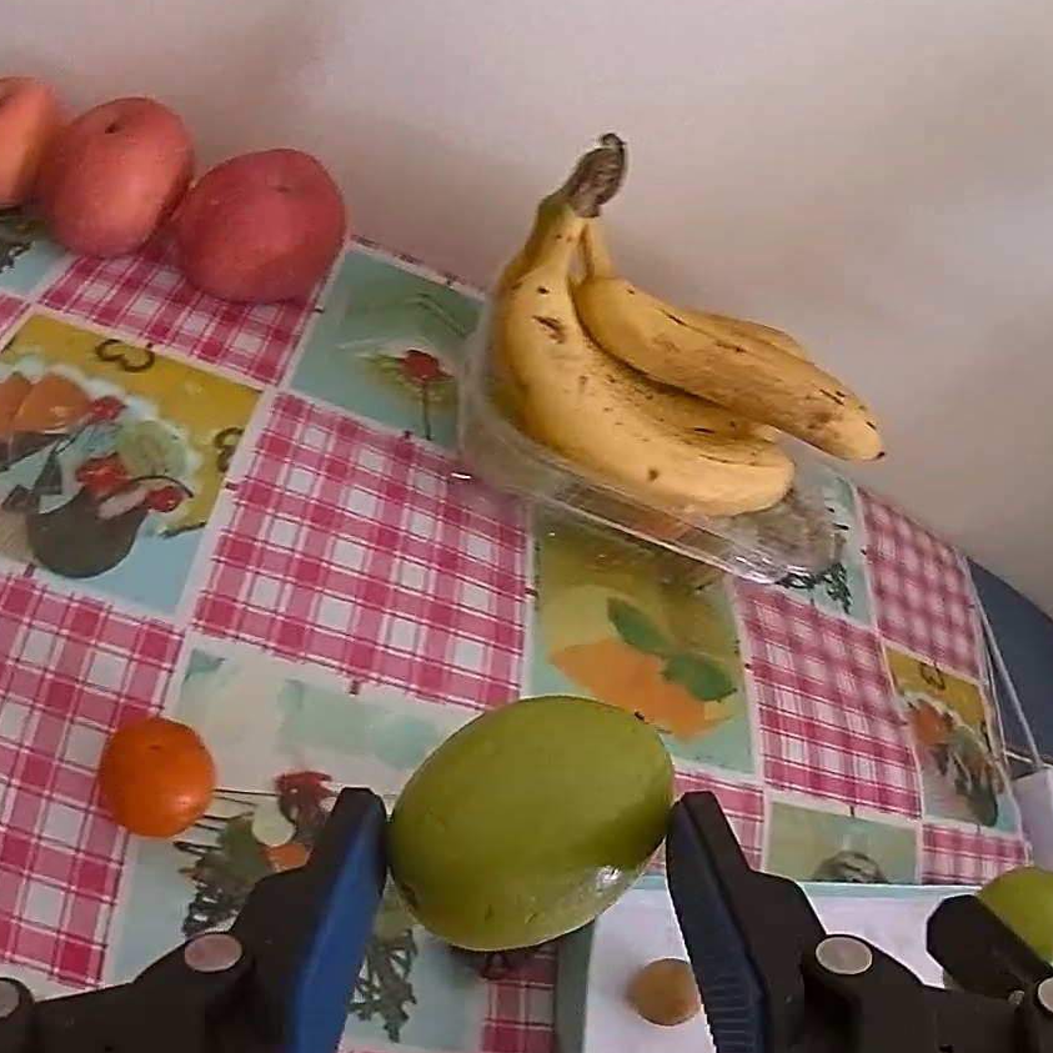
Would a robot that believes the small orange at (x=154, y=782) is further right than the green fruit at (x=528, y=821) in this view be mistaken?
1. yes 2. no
1
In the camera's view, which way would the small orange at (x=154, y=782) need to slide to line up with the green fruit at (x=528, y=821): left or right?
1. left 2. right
2
